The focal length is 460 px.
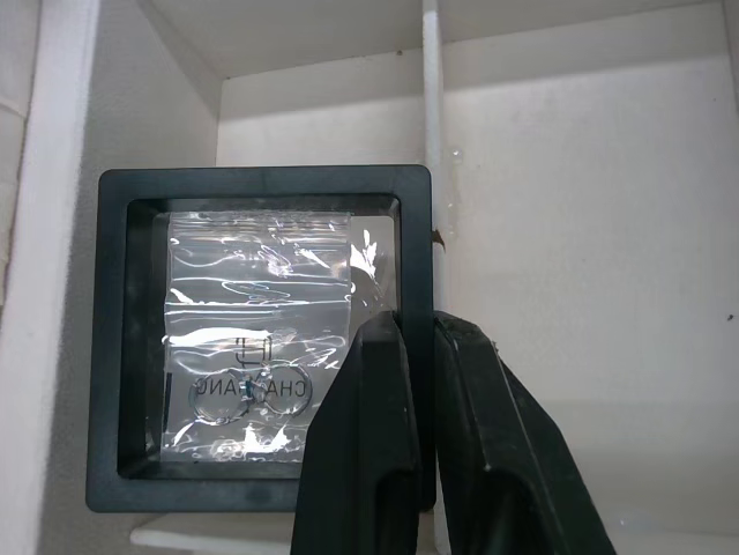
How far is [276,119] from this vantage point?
0.155 m

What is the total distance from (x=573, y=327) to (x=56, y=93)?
0.150m

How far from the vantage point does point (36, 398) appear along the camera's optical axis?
3.91 inches

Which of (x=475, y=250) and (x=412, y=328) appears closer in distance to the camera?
(x=412, y=328)

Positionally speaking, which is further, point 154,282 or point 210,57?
point 210,57

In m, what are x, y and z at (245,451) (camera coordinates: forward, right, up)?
(0.094, -0.026, -0.036)

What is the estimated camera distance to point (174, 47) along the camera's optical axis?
0.135 metres

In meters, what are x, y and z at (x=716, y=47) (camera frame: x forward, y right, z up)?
(0.127, 0.098, 0.064)

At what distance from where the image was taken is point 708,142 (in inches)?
4.90

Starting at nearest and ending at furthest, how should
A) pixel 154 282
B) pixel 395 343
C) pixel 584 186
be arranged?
pixel 395 343, pixel 154 282, pixel 584 186

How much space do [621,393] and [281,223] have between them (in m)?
0.097

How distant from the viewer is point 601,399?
11.8cm

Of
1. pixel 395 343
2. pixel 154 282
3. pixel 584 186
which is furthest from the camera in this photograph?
pixel 584 186

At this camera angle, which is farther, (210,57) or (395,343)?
(210,57)

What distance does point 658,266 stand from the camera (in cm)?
12.3

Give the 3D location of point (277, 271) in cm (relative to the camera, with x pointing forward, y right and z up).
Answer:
(10.0, -2.0, 0.1)

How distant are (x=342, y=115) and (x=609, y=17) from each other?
0.279 feet

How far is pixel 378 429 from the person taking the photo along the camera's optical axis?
61 millimetres

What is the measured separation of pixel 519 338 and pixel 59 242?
11.7 cm

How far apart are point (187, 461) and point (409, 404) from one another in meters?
0.058

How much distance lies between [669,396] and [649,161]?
64 millimetres

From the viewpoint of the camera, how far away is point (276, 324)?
0.098m

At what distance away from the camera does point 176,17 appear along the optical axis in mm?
132
